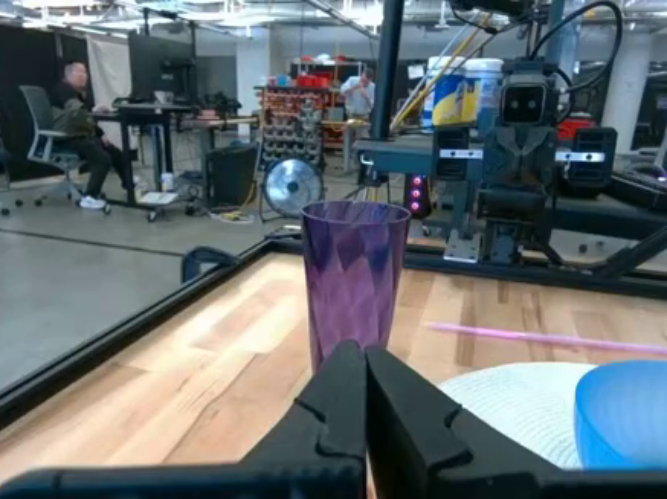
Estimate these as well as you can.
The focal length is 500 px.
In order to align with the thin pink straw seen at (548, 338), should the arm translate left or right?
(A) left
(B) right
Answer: B
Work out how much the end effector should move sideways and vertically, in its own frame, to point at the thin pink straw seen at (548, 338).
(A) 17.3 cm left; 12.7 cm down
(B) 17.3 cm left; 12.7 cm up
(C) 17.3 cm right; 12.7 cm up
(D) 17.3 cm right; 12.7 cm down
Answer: D
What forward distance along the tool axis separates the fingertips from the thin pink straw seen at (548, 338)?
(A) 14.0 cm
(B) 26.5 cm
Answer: B
